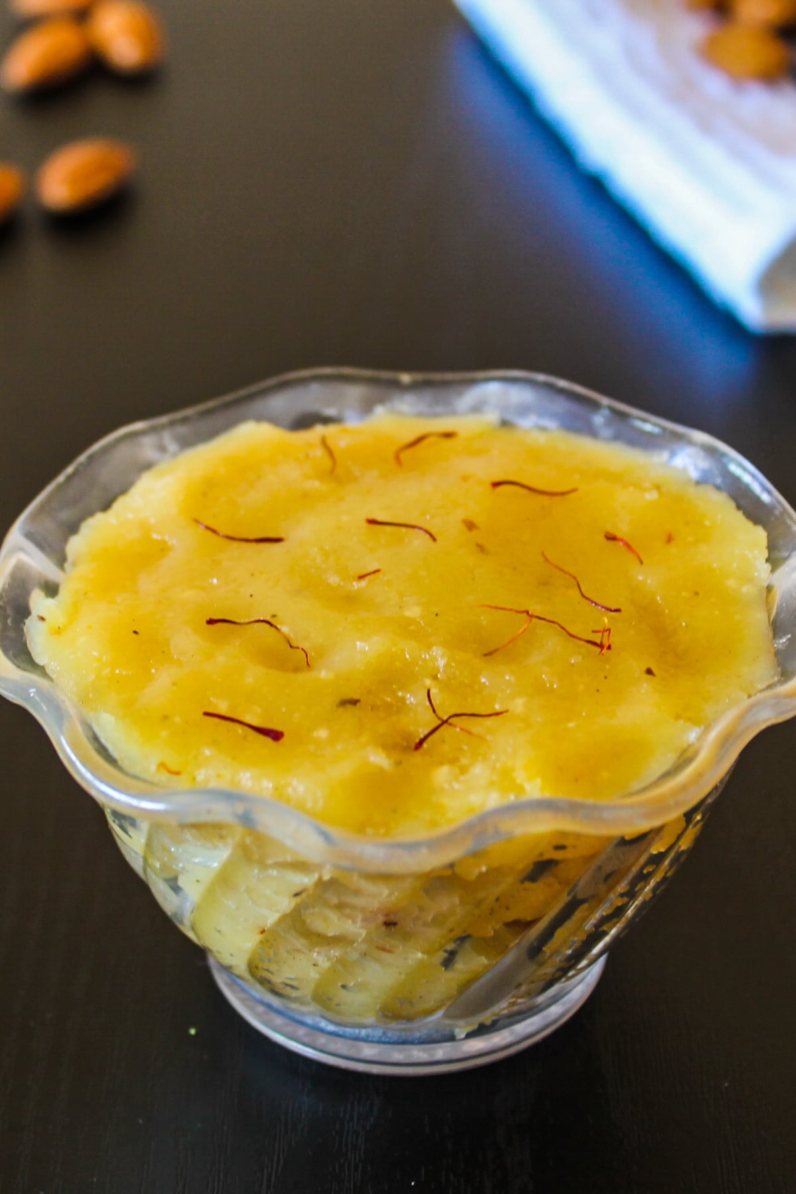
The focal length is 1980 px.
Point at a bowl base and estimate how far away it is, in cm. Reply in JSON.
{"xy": [401, 1043], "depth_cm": 25.3}
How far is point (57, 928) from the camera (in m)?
0.273
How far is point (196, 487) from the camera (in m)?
0.266
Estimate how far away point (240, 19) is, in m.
0.517
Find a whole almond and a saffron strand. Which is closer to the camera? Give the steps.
Whole almond: pixel (83, 174), depth ≈ 43.0 cm
Saffron strand: pixel (261, 623), depth ≈ 24.3 cm
Comparison: 24.3 < 43.0
Answer: saffron strand
